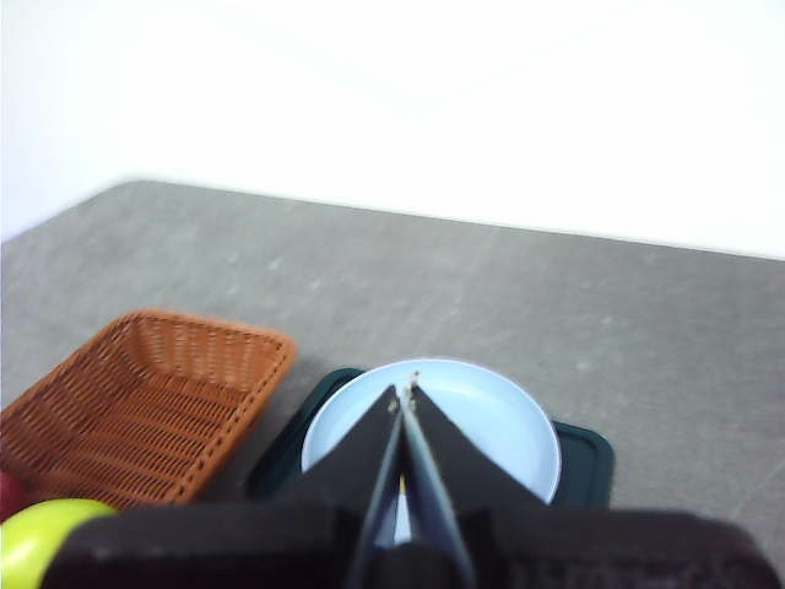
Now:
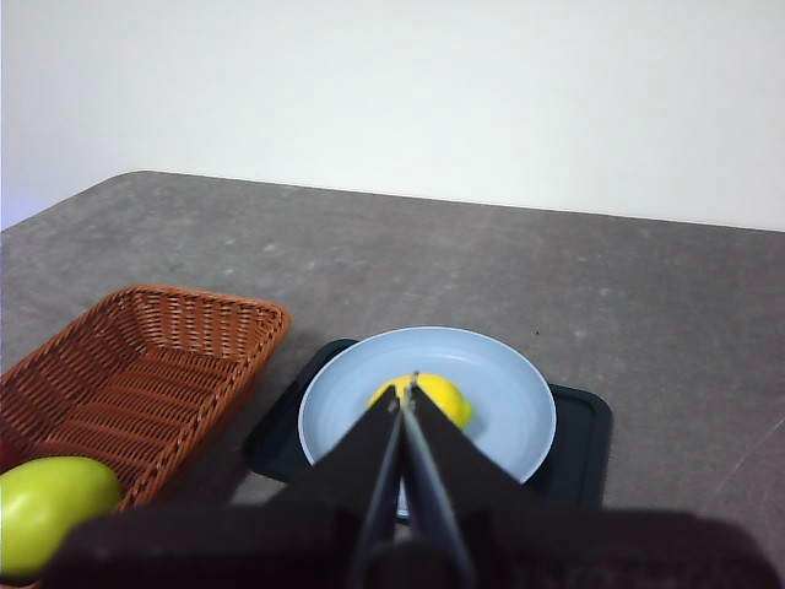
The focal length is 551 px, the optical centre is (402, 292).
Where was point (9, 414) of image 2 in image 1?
[14, 445]
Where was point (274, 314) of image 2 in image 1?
[278, 345]
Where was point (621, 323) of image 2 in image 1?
[623, 355]
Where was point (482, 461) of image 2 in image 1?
on the gripper
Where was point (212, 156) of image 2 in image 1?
[215, 168]
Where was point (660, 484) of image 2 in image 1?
hidden
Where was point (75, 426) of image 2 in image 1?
[79, 456]
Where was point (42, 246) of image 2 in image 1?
[44, 259]
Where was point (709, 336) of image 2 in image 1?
[711, 372]
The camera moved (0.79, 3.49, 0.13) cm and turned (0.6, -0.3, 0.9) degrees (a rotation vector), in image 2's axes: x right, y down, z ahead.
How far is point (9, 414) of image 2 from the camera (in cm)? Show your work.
Same point in image 1: (14, 445)
Lens distortion: small
With the camera's turn undone = (14, 445) rotated by (-0.6, 0.3, -0.9) degrees = (20, 457)
Parallax in y = 457 − 414 = 43 px
Pixels from centre = 457 − 292 = 165 px
Depth = (focal length × move down − pixels from centre × move ahead) / parallax = (551 × 3.49 − 165 × 0.13) / 43 = (1922.99 − 21.45) / 43 = 1901.54 / 43 = 44.2 cm
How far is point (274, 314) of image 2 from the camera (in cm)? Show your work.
Same point in image 1: (278, 345)
Lens distortion: small
With the camera's turn undone = (278, 345) rotated by (-0.6, 0.3, -0.9) degrees = (282, 353)
Parallax in y = 353 − 314 = 39 px
Pixels from centre = 353 − 292 = 61 px
Depth = (focal length × move down − pixels from centre × move ahead) / parallax = (551 × 3.49 − 61 × 0.13) / 39 = (1922.99 − 7.93) / 39 = 1915.06 / 39 = 49.1 cm
